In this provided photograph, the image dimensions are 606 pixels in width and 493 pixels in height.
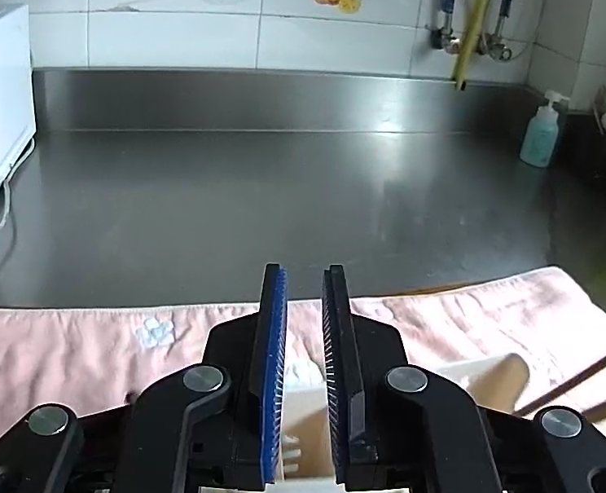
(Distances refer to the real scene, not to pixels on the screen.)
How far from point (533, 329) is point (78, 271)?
20.94 inches

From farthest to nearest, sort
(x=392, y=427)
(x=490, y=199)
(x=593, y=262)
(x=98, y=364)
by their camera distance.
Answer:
(x=490, y=199), (x=593, y=262), (x=98, y=364), (x=392, y=427)

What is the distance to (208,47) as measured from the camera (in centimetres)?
88.5

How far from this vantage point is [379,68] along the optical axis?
98.9 centimetres

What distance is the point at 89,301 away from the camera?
20.42 inches

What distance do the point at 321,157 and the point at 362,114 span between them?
0.182 m

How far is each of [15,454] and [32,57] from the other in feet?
3.132

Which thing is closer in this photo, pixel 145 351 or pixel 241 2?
pixel 145 351

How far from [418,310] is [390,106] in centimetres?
60.4

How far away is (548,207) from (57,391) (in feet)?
2.656

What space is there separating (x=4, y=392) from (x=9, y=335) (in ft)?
0.244

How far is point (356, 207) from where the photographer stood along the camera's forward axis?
76.3 centimetres

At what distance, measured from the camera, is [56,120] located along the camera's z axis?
34.36 inches

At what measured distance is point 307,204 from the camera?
2.486ft

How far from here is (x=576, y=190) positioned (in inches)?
35.84

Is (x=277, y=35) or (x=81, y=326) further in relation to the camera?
(x=277, y=35)

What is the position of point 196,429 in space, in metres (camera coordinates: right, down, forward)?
(-0.017, 0.030, 0.077)

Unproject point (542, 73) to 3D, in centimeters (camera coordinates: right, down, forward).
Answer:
(56.1, -38.1, 102.1)

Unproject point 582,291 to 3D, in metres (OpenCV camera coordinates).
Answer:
(0.368, 0.073, 0.594)

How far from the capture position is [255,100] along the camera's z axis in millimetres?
948

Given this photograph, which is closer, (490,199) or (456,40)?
(490,199)

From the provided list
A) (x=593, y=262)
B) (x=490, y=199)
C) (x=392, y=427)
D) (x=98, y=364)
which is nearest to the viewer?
(x=392, y=427)

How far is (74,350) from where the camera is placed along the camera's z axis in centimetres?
44.5
